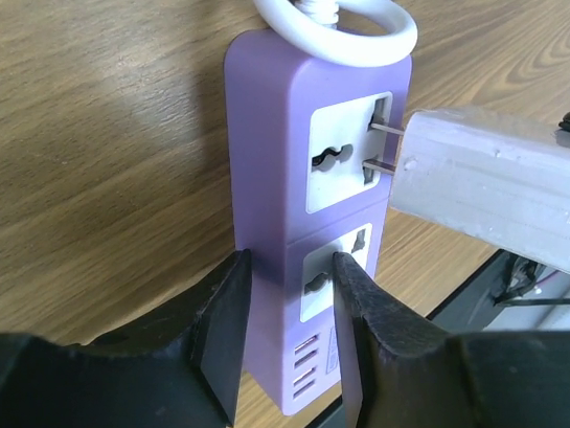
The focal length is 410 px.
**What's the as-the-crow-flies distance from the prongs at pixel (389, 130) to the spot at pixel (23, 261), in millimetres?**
109 millimetres.

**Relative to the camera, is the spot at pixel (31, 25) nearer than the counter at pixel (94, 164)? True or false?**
True.

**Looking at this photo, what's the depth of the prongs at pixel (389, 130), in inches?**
4.9 inches.

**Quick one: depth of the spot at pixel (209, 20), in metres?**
0.110 metres.

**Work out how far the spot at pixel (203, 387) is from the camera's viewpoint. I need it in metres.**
0.085 metres.

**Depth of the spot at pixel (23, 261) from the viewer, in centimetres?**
11.1 centimetres.

